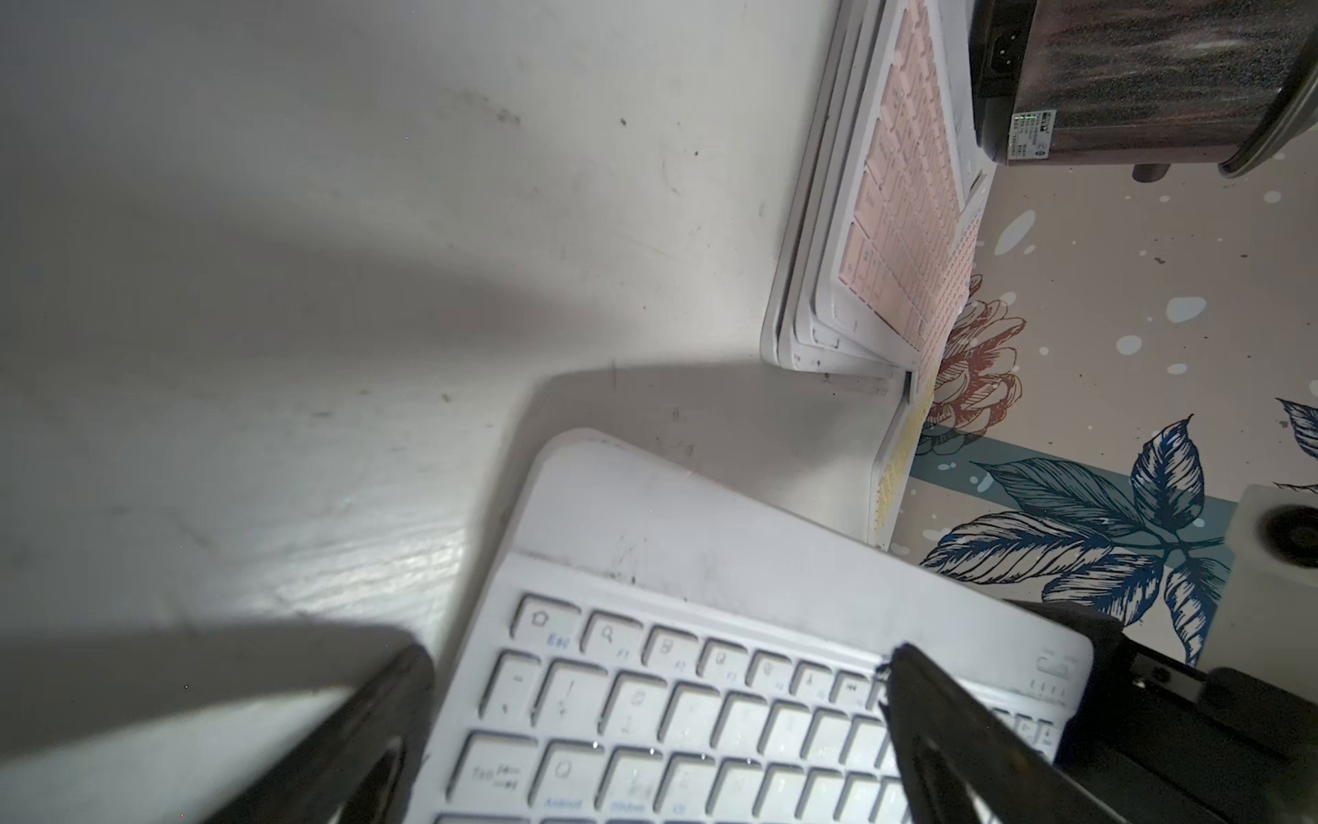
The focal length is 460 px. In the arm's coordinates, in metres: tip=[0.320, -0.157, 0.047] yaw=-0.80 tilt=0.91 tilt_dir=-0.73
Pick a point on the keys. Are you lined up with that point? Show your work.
Keys: at (677, 713)
Going straight down, the gripper lands at: (628, 645)
Error right in the picture ≈ 0.007 m
Error up in the picture ≈ -0.022 m
Picture right, in the arm's axes = (cos(yaw), sin(yaw)) = (cos(-0.80), sin(-0.80)) = (0.697, -0.717)
Picture up, in the arm's axes = (-sin(yaw), cos(yaw)) = (0.717, 0.697)
Move = error right · picture right + error up · picture up = 0.007 · (0.697, -0.717) + (-0.022) · (0.717, 0.697) = (-0.011, -0.020) m
Goal = tip + move = (0.320, -0.157) + (-0.011, -0.020) = (0.309, -0.177) m
Distance to move = √((-0.011)² + (-0.020)²) = 0.023 m
Lined up (within 0.02 m)? 0.023 ≥ 0.02, so no
